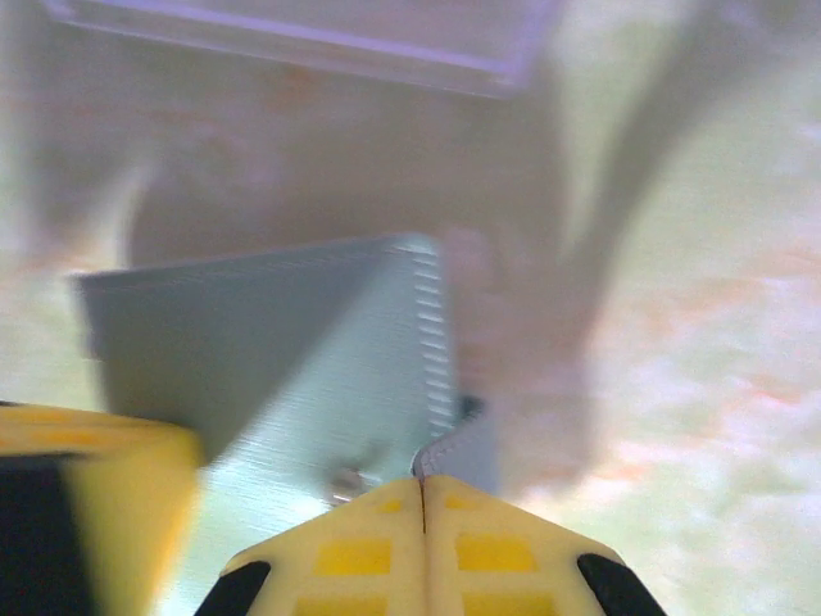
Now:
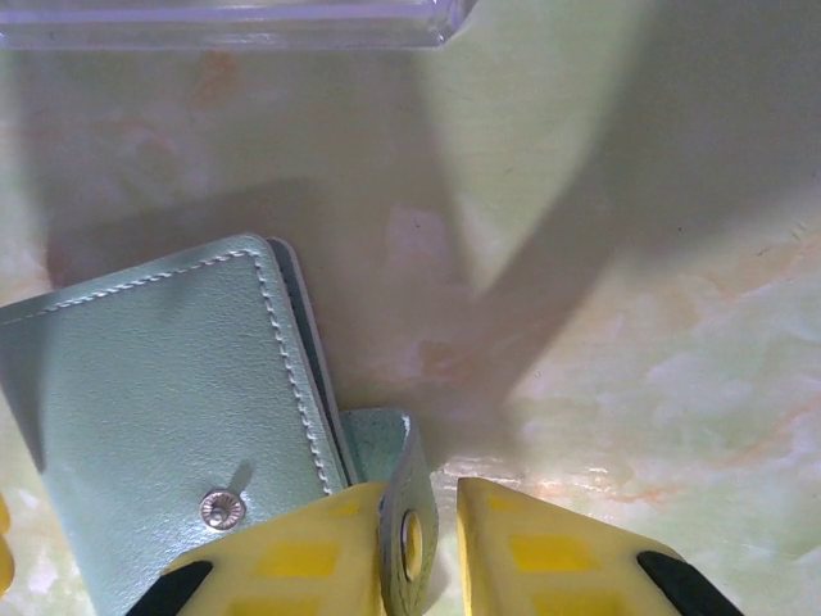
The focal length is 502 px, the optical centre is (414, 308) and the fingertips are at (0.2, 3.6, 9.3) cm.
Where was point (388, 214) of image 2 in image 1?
[442, 230]
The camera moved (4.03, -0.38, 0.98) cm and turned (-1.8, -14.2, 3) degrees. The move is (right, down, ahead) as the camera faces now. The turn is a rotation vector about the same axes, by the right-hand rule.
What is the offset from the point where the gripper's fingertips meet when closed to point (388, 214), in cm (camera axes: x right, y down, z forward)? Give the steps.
Same point in image 1: (442, 230)
Lens distortion: small
Without the rotation = (442, 230) rotated by (1.8, 14.2, -3) degrees = (567, 205)
Parallax in x = 567 - 388 = 179 px
Pixels from centre = 567 - 414 = 153 px
Depth = (focal length * move right - pixels from centre * move ahead) / parallax = (502 * 4.03 - 153 * 0.98) / 179 = (2023.06 - 149.94) / 179 = 1873.12 / 179 = 10.5 cm
Right of the camera = (x - centre x) * depth / focal length = (388 - 414) * 10.5 / 502 = -0.5 cm
Down from the camera = (y - centre y) * depth / focal length = (214 - 308) * 10.5 / 502 = -2.0 cm
Offset = (right, down, depth) - fingertips = (-0.5, -2.0, 10.5) - (0.2, 3.6, 9.3) = (-0.7, -5.6, 1.2) cm
Between the fingers? no
